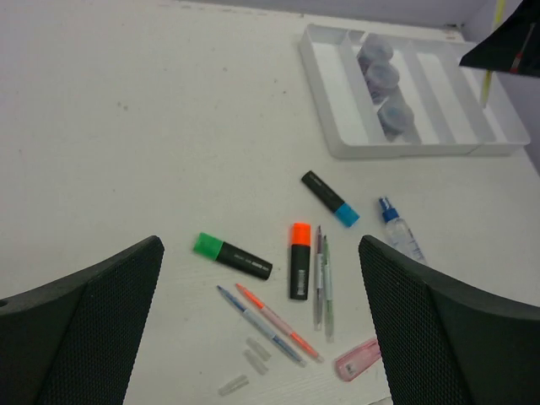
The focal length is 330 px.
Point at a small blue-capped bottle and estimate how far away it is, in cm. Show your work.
Position in the image: (403, 242)
Endpoints: (389, 238), (409, 228)
Size in the image = sqrt((409 - 389)^2 + (238 - 228)^2) = 22 px
Actual size ≈ 3.4 cm
Depth = focal length * actual size / size in the image = 330 * 3.4 / 22 = 51.0 cm
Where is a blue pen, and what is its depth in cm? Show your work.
Position in the image: (254, 320)
Endpoints: (217, 286), (304, 364)
Size in the image = sqrt((304 - 217)^2 + (364 - 286)^2) = 117 px
Actual size ≈ 14.6 cm
Depth = focal length * actual size / size in the image = 330 * 14.6 / 117 = 41.2 cm
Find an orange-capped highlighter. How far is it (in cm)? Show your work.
Position in the image: (300, 240)
Endpoints: (299, 299), (301, 223)
Size in the image = sqrt((301 - 299)^2 + (299 - 223)^2) = 76 px
Actual size ≈ 10.4 cm
Depth = focal length * actual size / size in the image = 330 * 10.4 / 76 = 45.2 cm
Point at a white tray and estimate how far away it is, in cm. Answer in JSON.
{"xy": [441, 90], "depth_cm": 69.9}
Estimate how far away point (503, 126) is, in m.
0.70
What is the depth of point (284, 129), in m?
0.54
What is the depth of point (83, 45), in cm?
49.9
